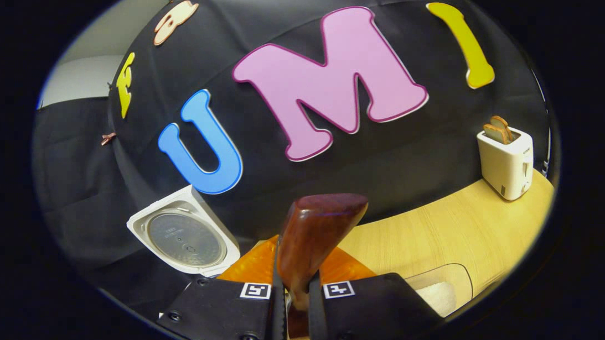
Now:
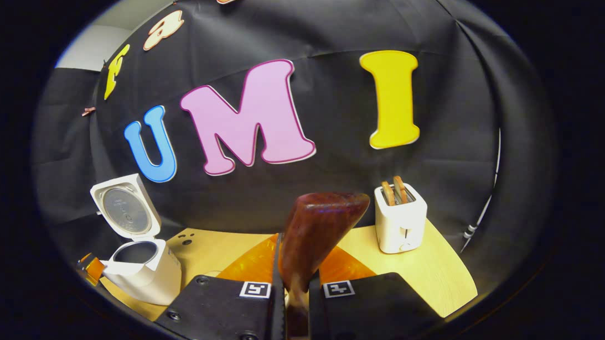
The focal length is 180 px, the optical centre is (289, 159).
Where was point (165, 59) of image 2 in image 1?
[190, 37]
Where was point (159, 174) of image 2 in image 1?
[218, 182]
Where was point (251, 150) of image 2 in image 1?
[353, 110]
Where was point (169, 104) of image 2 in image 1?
[214, 84]
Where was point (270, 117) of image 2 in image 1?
[369, 64]
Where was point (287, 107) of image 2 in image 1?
[385, 50]
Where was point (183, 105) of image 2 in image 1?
[238, 76]
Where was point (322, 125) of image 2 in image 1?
[421, 69]
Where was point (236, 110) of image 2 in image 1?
[321, 62]
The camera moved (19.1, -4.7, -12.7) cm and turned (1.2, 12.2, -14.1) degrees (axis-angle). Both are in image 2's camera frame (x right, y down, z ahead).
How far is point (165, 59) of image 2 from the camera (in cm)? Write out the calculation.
In image 1: (190, 37)
Lens distortion: too large to triangulate
Depth: about 40.3 cm
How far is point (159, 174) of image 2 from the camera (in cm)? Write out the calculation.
In image 1: (218, 182)
Lens distortion: too large to triangulate
Depth: about 56.6 cm
